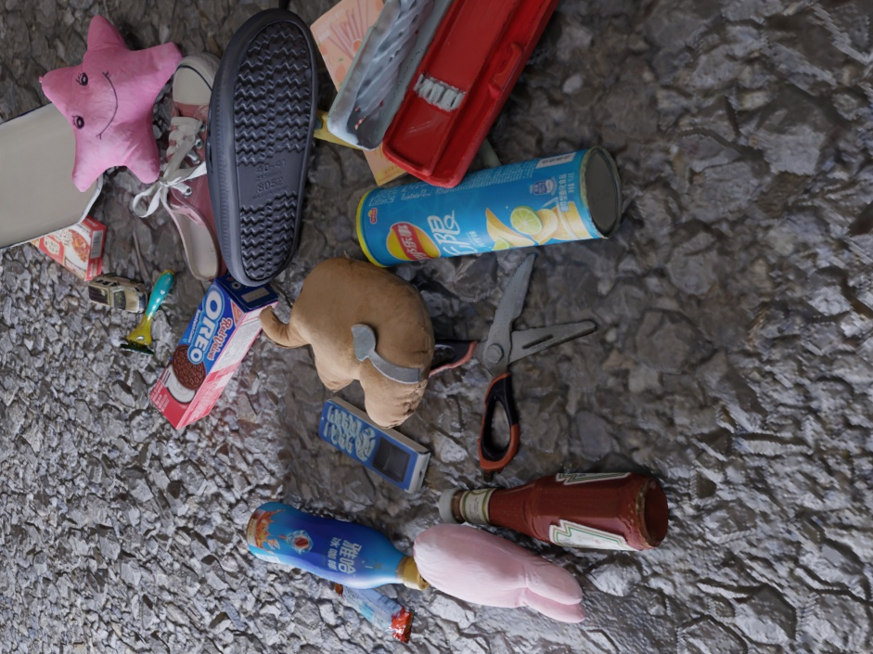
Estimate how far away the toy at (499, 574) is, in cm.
76.2
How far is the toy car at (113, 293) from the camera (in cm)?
105.5
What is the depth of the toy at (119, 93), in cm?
95.3
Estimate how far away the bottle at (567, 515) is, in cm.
73.2
